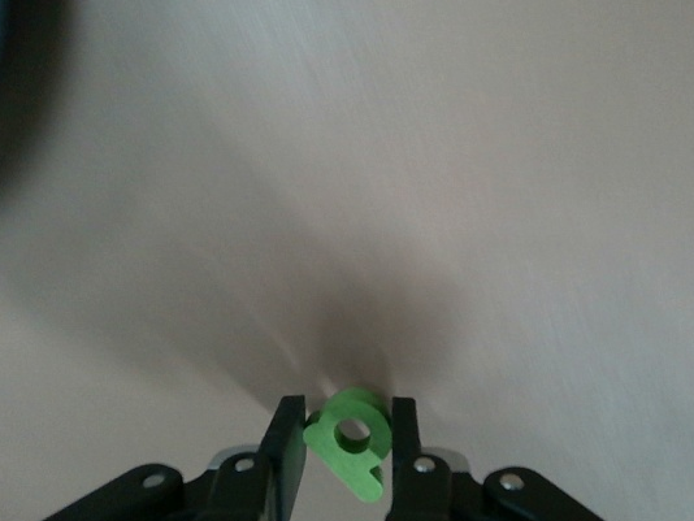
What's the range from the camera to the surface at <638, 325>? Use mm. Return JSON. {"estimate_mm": 157}
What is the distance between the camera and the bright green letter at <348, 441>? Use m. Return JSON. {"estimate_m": 0.162}
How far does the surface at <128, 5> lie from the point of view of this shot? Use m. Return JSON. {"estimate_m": 0.155}
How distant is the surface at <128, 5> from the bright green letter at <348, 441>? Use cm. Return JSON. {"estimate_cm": 15.1}
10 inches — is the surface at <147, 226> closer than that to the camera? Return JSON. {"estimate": true}
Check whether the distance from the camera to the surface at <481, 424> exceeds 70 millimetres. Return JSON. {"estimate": true}
